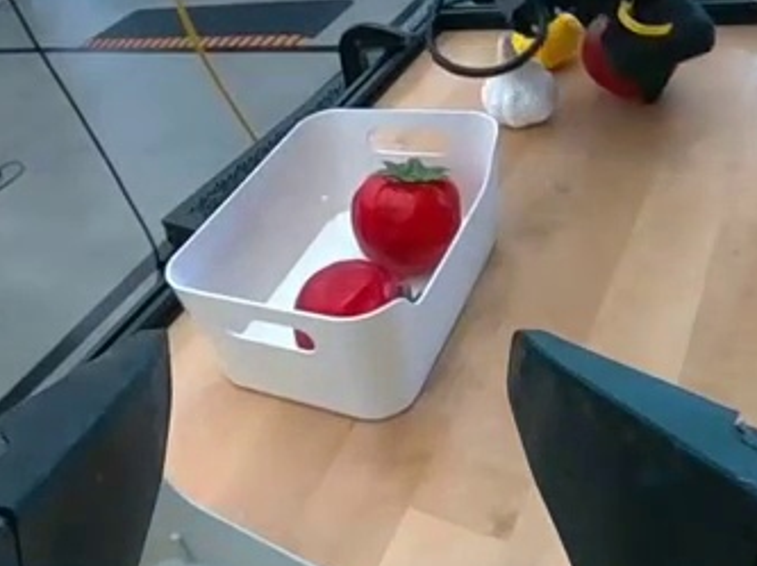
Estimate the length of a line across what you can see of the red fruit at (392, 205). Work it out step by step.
Real size ≈ 6.0 cm
Endpoints: (359, 186), (451, 241)
Size in pixels = sqrt((451 - 359)^2 + (241 - 186)^2) = 107 px
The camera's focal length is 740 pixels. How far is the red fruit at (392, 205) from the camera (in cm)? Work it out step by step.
Distance = focal length * real size / size in pixels = 740 * 6.0 / 107 = 41.5 cm
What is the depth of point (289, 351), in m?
0.38
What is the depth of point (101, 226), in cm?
252.7
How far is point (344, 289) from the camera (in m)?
0.38
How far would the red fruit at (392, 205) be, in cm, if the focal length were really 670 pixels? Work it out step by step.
Distance = focal length * real size / size in pixels = 670 * 6.0 / 107 = 37.6 cm
